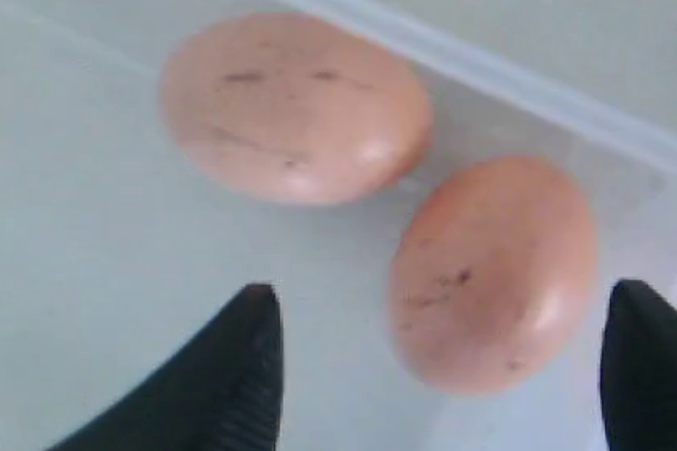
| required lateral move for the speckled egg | right |
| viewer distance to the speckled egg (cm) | 15.9 |
